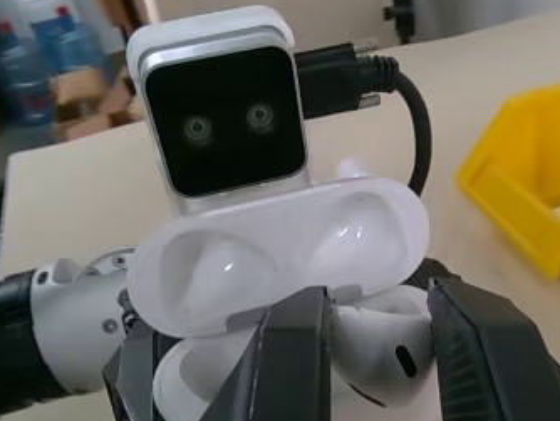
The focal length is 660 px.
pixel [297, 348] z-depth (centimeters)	7.3
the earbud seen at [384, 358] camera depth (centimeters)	9.9
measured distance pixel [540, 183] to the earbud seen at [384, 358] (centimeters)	36.0
